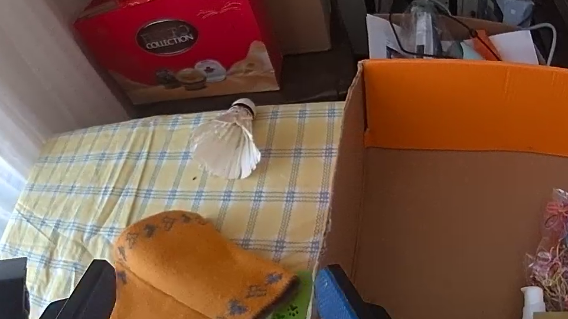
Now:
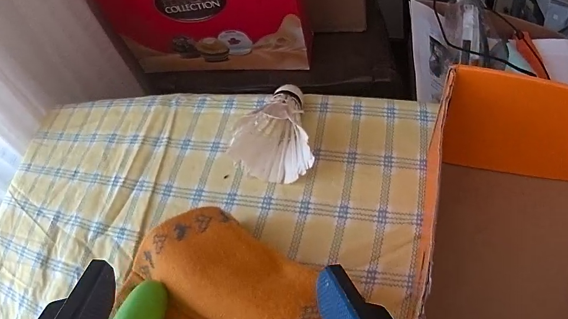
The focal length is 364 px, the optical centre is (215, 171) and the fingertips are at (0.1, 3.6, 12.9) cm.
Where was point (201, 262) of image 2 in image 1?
[167, 254]
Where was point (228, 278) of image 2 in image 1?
[190, 266]
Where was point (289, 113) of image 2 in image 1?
[238, 119]
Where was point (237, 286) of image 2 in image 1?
[197, 273]
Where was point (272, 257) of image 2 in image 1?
[226, 249]
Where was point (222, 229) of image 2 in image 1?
[184, 228]
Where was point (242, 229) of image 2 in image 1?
[203, 225]
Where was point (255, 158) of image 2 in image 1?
[216, 160]
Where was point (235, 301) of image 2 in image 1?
[195, 284]
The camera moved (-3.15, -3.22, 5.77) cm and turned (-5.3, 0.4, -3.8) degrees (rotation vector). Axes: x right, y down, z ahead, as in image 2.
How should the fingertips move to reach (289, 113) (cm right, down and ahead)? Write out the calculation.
Match in image 1: (238, 119)
Lens distortion: small
With the camera's turn undone = (238, 119) rotated by (5.3, -0.4, 3.8) degrees = (240, 86)
Shift in x = 240 - 289 = -49 px
Pixels from centre = 240 - 215 = 25 px
Depth = (focal length * move right - pixels from centre * move ahead) / shift = (364 * (-3.15) - 25 * 5.77) / (-49) = (-1146.6 - 144.25) / (-49) = -1290.85 / (-49) = 26.3 cm
Right of the camera ~ 5.5 cm
Down from the camera ~ -4.3 cm
From the fingertips = (right, down, depth) - fingertips = (5.5, -4.3, 26.3) - (0.1, 3.6, 12.9) = (5.4, -7.9, 13.4) cm
If I closed now, would that point be between the fingertips? no
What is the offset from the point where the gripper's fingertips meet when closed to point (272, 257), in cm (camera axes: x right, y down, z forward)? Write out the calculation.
Match in image 1: (226, 249)
Lens distortion: small
With the camera's turn undone = (226, 249) rotated by (5.3, -0.4, 3.8) degrees = (219, 215)
Shift in x = 219 - 272 = -53 px
Pixels from centre = 219 - 215 = 4 px
Depth = (focal length * move right - pixels from centre * move ahead) / shift = (364 * (-3.15) - 4 * 5.77) / (-53) = (-1146.6 - 23.08) / (-53) = -1169.68 / (-53) = 22.1 cm
Right of the camera ~ 3.5 cm
Down from the camera ~ 5.4 cm
From the fingertips = (right, down, depth) - fingertips = (3.5, 5.4, 22.1) - (0.1, 3.6, 12.9) = (3.4, 1.8, 9.2) cm
If I closed now, would that point be between the fingertips? no
